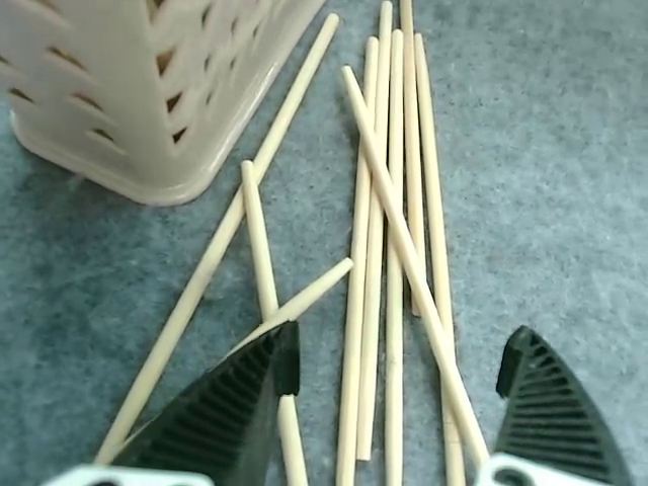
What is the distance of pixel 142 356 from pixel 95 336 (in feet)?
0.054

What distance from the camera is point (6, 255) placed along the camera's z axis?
0.157 m

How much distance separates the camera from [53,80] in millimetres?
136

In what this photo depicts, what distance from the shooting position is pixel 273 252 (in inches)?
6.95

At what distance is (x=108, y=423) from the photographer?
0.475ft

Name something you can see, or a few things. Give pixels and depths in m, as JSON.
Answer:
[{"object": "basket", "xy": [153, 91], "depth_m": 0.132}]

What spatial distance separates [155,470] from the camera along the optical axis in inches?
3.01

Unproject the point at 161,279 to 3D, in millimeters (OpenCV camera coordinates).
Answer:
(-63, 13, 164)

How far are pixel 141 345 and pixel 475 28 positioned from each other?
0.751 ft

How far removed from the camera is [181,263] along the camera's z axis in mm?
168

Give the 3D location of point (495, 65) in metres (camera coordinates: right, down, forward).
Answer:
(0.083, -0.094, 0.242)

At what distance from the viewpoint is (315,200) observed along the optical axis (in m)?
0.187

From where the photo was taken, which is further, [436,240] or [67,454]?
[436,240]

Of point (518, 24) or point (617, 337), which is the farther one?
point (518, 24)

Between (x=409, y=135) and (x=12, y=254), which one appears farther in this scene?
(x=409, y=135)

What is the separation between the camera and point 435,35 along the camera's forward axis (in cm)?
24.3

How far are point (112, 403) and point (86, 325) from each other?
0.027m

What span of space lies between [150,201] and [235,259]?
1.55 inches
